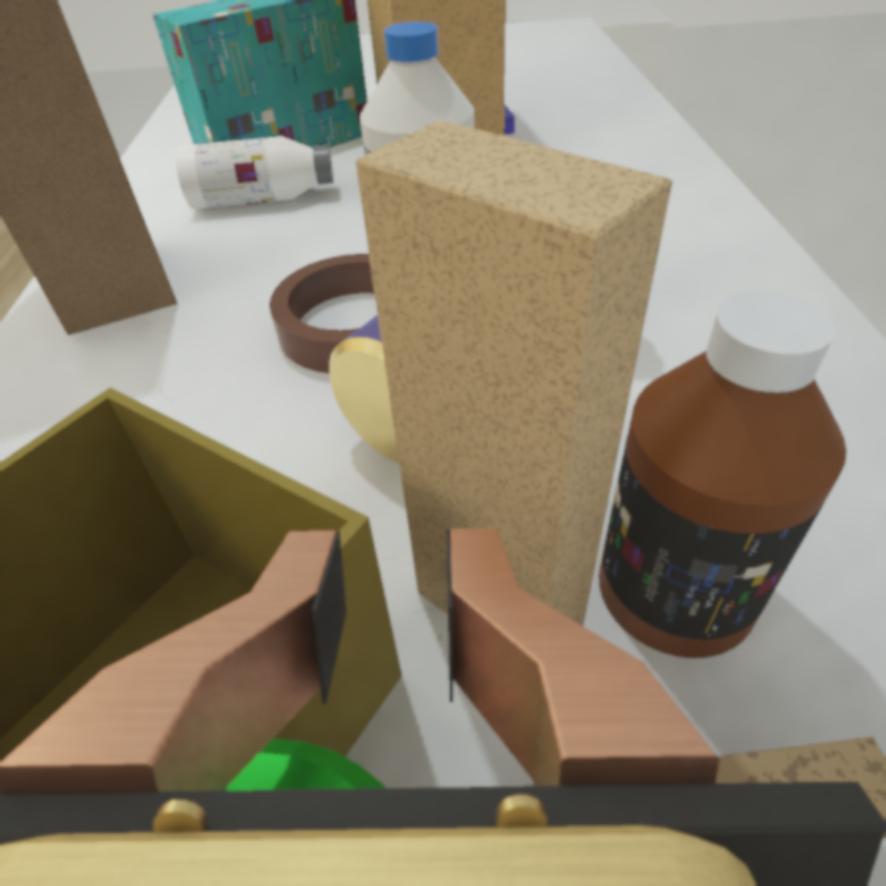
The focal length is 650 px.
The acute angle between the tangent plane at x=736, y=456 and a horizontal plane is 54°.
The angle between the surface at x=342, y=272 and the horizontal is 89°.
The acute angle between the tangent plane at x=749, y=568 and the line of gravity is 0°.
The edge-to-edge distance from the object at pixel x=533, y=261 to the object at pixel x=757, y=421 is 14 mm.
